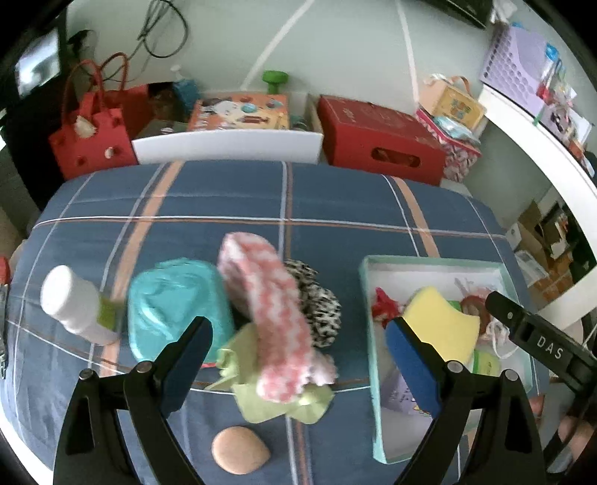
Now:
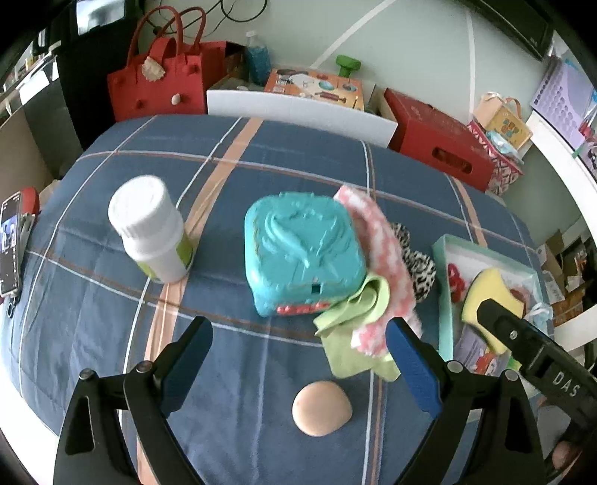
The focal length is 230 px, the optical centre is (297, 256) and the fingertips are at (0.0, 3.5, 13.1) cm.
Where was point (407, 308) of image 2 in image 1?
[304, 358]
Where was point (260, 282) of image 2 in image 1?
[138, 355]
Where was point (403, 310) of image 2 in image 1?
[300, 361]
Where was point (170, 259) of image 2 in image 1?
[96, 328]
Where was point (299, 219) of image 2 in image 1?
[164, 293]
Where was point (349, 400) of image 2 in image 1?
[265, 444]
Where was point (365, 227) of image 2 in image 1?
[243, 281]
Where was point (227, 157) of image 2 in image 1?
[146, 213]
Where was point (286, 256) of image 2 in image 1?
[153, 330]
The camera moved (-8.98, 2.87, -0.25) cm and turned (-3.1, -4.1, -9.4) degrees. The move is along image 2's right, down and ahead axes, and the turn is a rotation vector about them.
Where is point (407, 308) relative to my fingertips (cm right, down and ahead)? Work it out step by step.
In image 1: (304, 358)
Lens distortion: too large to triangulate
Depth by eye ≈ 17.8 cm
Right of the camera ≈ 9.5 cm
Down from the camera ≈ 4.4 cm
Offset = (right, down, depth) - fingertips = (9.5, 4.4, 17.8) - (0.0, 3.5, 13.1) = (9.5, 0.9, 4.7) cm
Would the fingertips close on that exact spot? no
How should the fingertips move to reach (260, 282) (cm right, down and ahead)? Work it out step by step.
In image 1: (138, 355)
Lens distortion: too large to triangulate
Depth by eye ≈ 13.5 cm
Right of the camera = (x - centre x) · depth / focal length = (260 - 297) · 13.5 / 230 = -2.2 cm
Down from the camera = (y - centre y) · depth / focal length = (282 - 256) · 13.5 / 230 = 1.5 cm
Offset = (right, down, depth) - fingertips = (-2.2, 1.5, 13.5) - (0.0, 3.5, 13.1) = (-2.2, -2.0, 0.4) cm
Would the fingertips close on that exact spot? maybe
